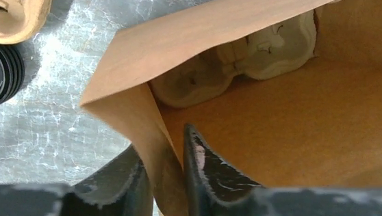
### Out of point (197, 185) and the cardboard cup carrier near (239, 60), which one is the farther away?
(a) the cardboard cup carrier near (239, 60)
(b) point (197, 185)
(a) the cardboard cup carrier near (239, 60)

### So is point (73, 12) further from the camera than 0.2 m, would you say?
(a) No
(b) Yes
(b) Yes

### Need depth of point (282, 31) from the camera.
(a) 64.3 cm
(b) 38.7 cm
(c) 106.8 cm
(b) 38.7 cm

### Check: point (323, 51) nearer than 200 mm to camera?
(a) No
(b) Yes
(a) No

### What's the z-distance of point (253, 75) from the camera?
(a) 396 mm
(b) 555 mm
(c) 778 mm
(a) 396 mm

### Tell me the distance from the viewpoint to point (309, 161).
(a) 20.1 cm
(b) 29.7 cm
(a) 20.1 cm

